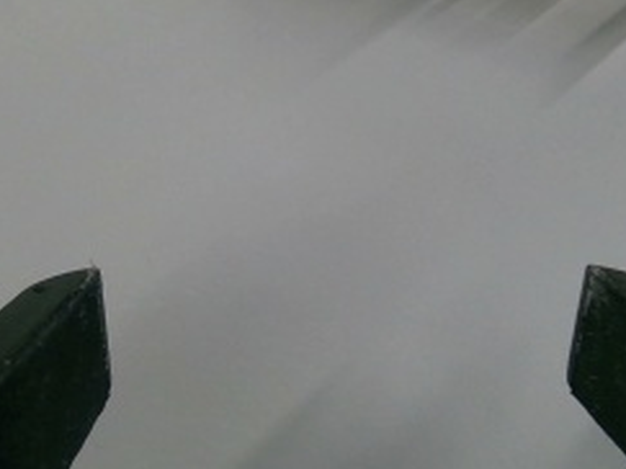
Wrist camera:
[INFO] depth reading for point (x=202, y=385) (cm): 14.9
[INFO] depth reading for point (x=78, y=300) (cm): 8.4
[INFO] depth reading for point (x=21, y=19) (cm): 30.7
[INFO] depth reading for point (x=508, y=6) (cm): 23.7
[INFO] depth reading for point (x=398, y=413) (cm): 13.6
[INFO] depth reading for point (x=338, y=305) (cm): 15.9
